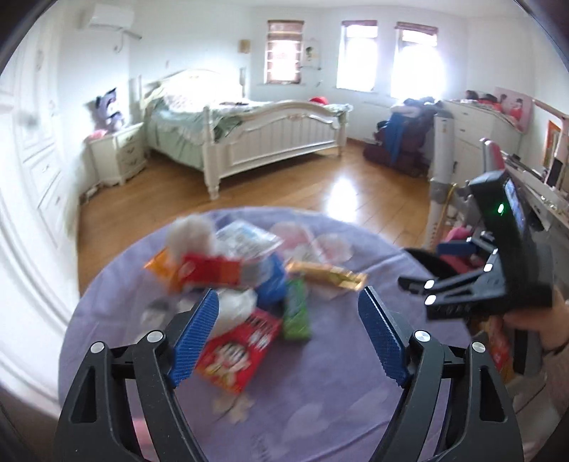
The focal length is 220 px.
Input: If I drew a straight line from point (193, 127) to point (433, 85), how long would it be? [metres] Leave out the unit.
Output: 3.03
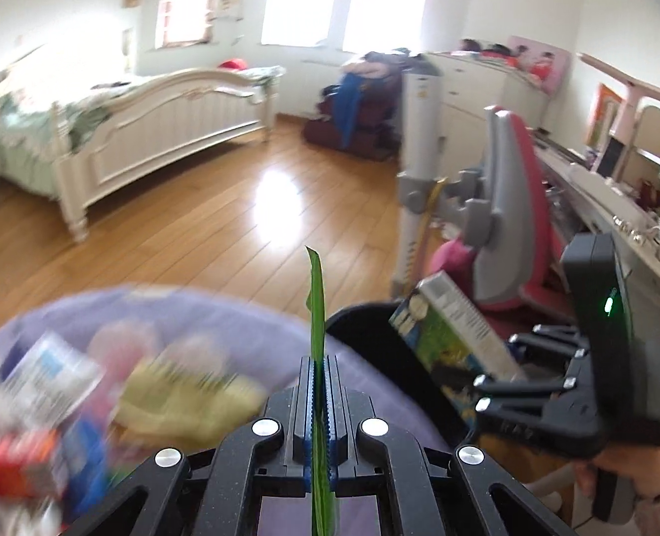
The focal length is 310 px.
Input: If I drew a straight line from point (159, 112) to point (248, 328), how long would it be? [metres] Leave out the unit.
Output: 1.60
